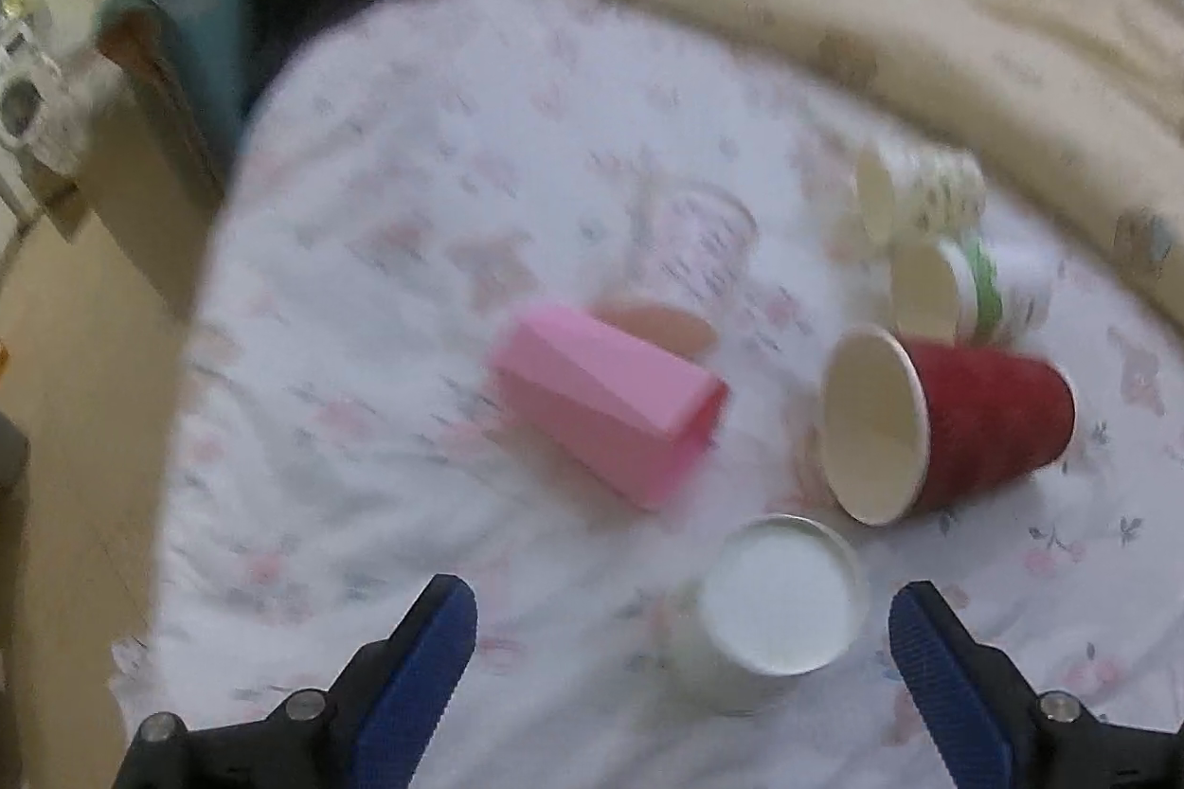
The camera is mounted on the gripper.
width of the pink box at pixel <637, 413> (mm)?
56 millimeters
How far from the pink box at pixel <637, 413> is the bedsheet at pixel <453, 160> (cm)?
28.1 centimeters
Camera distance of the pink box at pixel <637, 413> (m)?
0.222 meters
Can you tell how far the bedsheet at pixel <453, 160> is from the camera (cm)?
36.8 centimeters
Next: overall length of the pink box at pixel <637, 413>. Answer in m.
0.102 meters
